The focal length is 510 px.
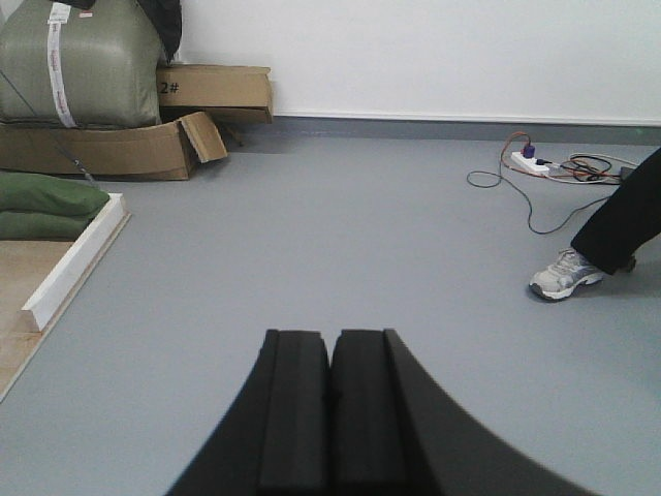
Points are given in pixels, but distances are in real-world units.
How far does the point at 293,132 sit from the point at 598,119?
1553mm

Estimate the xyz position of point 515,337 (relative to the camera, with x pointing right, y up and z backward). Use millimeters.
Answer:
(523, -299, -1451)

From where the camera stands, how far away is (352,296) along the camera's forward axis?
1.59m

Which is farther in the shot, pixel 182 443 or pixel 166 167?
pixel 166 167

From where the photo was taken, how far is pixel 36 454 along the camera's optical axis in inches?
43.75

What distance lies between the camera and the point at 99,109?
6.596 ft

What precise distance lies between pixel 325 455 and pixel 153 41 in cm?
236.7

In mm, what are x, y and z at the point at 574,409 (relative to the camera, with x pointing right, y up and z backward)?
(591, -431, -1248)

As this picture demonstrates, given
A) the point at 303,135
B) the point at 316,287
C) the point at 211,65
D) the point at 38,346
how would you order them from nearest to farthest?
the point at 38,346, the point at 316,287, the point at 211,65, the point at 303,135

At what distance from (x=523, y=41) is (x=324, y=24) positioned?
929 millimetres

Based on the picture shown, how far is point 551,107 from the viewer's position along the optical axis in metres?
2.59

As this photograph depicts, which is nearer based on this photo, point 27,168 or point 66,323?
point 66,323

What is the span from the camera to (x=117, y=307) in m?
1.52

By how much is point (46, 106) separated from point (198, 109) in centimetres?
59.9

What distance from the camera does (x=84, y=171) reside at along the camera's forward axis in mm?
1971

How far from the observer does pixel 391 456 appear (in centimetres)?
9.3

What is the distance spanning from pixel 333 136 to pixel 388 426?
104.48 inches

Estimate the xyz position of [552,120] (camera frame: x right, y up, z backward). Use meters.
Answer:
(1.126, 0.563, -2.617)

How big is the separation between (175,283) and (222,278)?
0.482 ft

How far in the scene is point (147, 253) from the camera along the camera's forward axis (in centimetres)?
176.0

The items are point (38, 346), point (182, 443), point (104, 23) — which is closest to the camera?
point (182, 443)

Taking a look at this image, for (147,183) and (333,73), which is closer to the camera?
(147,183)

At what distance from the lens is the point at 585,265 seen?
1594mm
